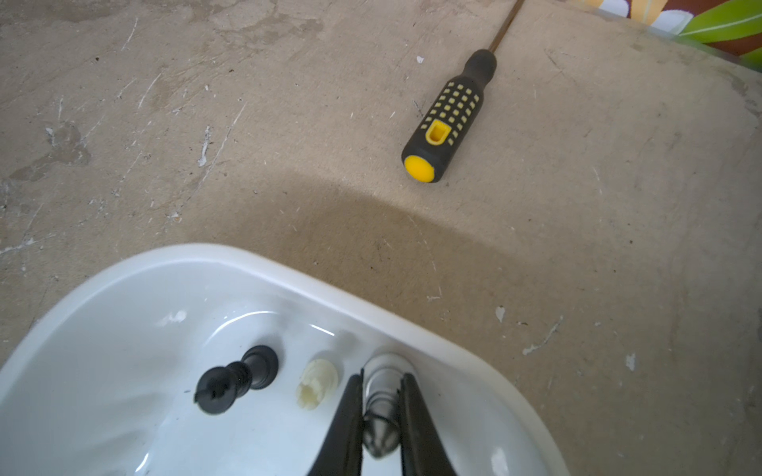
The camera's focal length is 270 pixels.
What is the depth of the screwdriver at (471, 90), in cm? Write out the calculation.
True span ≈ 2.2 cm
Edge pixels: (450, 78), (484, 97)
Apparent span = √((484 − 450)² + (97 − 78)²) = 39 px
Distance = focal length × true span ÷ apparent span = 270 × 2.2 ÷ 39 = 15.2 cm
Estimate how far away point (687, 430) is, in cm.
13.4
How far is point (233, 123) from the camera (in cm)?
16.9
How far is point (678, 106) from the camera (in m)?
0.187
